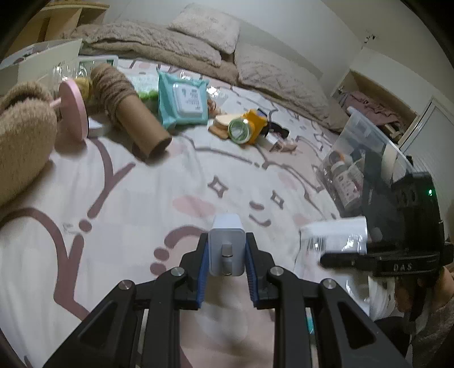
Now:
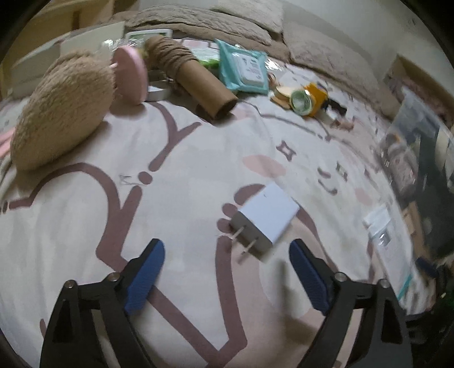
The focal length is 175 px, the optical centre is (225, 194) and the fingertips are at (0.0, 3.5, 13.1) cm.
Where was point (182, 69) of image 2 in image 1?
[120, 106]
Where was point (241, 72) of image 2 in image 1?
[180, 105]
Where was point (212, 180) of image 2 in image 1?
[144, 226]
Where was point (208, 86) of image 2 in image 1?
[143, 125]
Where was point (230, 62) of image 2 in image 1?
[168, 95]
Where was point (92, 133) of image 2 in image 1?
[39, 174]
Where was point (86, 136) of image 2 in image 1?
[33, 179]
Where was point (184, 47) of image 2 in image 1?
[125, 79]
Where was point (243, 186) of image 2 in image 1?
[173, 229]
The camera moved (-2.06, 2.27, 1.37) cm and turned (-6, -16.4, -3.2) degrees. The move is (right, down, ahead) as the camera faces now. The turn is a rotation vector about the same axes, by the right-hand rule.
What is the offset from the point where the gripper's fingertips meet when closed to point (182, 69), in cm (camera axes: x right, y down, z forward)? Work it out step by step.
In image 1: (120, 106)
Lens distortion: too large to triangulate
Depth by eye ≈ 18.4 cm
Right of the camera ≈ -5.7 cm
Down from the camera ≈ -16.7 cm
From the fingertips = (right, down, depth) - fingertips = (-5.7, -16.7, 18.4) - (0.0, 3.5, 13.1) = (-5.7, -20.2, 5.3) cm
Between the fingers? no
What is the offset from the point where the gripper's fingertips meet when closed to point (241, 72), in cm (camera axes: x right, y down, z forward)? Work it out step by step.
In image 1: (180, 105)
Lens distortion: too large to triangulate
Depth by eye ≈ 22.9 cm
Right of the camera ≈ 2.6 cm
Down from the camera ≈ -19.5 cm
From the fingertips = (right, down, depth) - fingertips = (2.6, -19.5, 22.9) - (0.0, 3.5, 13.1) = (2.6, -23.0, 9.8) cm
Between the fingers? no
